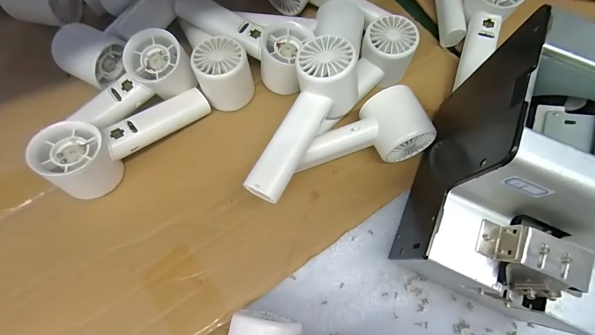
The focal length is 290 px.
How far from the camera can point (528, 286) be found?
19.9 cm

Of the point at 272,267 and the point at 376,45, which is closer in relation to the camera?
the point at 272,267

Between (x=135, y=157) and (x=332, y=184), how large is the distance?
0.691 ft

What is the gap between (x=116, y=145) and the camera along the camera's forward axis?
275 millimetres

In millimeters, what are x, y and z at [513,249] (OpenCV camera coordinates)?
(142, 54, 191)

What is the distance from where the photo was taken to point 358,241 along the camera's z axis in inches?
10.98

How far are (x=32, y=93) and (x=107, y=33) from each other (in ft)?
0.440

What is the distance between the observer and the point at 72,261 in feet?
0.853

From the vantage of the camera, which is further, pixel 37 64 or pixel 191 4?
pixel 37 64

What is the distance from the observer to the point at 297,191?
0.292 metres

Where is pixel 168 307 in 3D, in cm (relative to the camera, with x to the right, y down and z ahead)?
(-11.0, 11.9, 24.7)

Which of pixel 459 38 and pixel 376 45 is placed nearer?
pixel 376 45

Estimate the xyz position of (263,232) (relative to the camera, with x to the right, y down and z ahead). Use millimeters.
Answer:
(-32, 61, 274)

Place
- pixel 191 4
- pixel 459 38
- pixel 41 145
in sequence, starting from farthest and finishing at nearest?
1. pixel 459 38
2. pixel 191 4
3. pixel 41 145

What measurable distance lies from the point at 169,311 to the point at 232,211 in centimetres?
9.8

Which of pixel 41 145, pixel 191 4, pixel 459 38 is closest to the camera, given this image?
pixel 41 145

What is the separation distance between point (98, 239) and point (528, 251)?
0.341m

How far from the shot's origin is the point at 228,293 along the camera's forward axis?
253mm

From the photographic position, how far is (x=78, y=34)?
0.989 feet

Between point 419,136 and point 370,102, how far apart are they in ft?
0.185

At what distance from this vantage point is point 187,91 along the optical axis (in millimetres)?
316

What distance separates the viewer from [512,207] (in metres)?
0.212

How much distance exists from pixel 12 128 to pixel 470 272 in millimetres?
488
